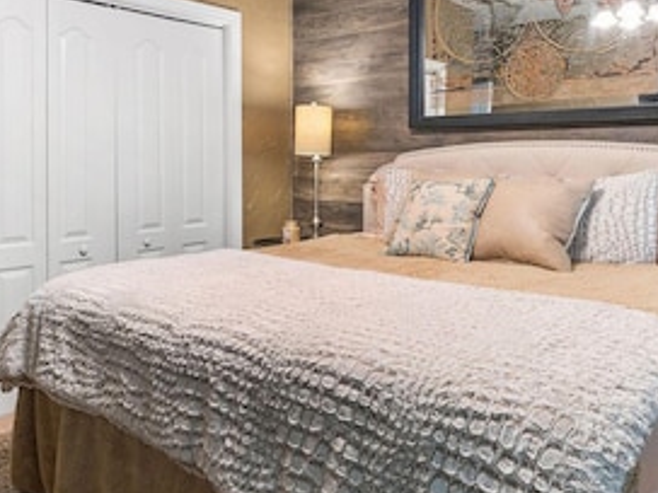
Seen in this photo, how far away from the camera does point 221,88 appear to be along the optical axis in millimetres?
3943

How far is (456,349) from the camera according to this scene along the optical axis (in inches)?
52.3

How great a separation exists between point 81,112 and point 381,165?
1.73m

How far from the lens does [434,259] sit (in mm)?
2666

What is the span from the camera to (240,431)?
1469 millimetres

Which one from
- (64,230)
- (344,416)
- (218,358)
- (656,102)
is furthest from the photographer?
(64,230)

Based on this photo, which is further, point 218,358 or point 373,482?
point 218,358

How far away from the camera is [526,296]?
179cm

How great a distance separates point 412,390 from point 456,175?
7.50 ft

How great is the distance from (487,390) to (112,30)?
2971 millimetres

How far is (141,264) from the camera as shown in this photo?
7.28 ft

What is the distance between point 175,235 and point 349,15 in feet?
5.73

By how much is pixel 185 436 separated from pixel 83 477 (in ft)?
2.02

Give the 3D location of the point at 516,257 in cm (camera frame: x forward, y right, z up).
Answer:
(253, 73, -3)

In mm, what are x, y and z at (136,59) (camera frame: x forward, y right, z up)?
(3465, -1074, 1059)

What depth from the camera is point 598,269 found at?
7.92ft

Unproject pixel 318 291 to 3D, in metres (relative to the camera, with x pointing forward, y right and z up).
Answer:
(1.87, -0.03, -0.11)

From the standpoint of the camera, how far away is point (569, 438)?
104 cm

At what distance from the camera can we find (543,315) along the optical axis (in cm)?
156

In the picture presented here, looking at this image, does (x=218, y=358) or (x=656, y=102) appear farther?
(x=656, y=102)

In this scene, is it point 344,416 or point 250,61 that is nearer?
point 344,416

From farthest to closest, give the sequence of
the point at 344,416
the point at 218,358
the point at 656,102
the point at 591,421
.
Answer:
the point at 656,102 → the point at 218,358 → the point at 344,416 → the point at 591,421

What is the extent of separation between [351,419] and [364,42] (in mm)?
3055
